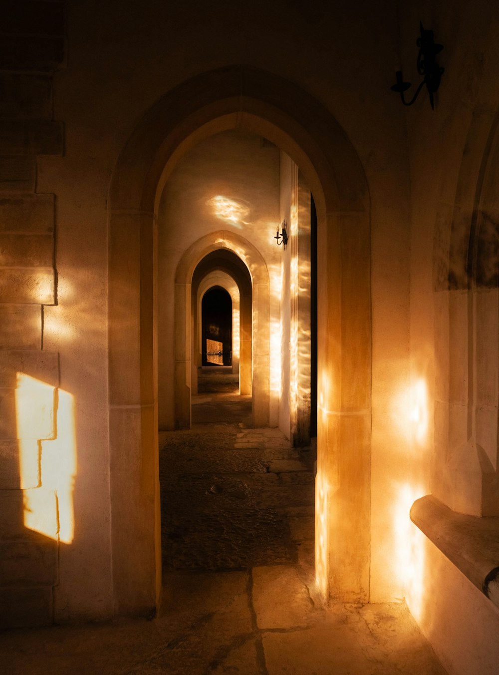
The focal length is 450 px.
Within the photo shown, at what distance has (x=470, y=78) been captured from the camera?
5.80 feet

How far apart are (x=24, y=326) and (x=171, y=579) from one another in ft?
5.46

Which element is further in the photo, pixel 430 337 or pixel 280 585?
pixel 280 585

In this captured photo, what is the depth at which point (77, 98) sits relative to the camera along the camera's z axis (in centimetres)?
220

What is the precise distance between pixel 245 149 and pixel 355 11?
15.1 feet

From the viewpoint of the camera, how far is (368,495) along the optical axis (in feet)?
7.55

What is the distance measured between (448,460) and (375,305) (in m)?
0.81

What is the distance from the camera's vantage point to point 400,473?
232 cm

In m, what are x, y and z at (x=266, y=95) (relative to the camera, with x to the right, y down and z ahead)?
(0.09, -1.22, 2.26)

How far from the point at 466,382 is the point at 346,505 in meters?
0.87

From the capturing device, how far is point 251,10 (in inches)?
87.9

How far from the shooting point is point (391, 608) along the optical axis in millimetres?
2291

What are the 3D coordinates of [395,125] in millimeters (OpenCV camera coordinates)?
(748, -1084, 2299)

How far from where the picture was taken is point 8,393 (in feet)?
7.22

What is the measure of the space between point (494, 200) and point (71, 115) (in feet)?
6.49

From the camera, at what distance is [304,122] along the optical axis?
2271 millimetres

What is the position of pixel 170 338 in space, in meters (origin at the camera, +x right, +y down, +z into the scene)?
(-1.15, 0.02, 6.59)

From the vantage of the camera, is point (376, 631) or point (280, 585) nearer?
point (376, 631)

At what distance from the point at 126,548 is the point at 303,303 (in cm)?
379

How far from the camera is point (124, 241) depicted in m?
2.20
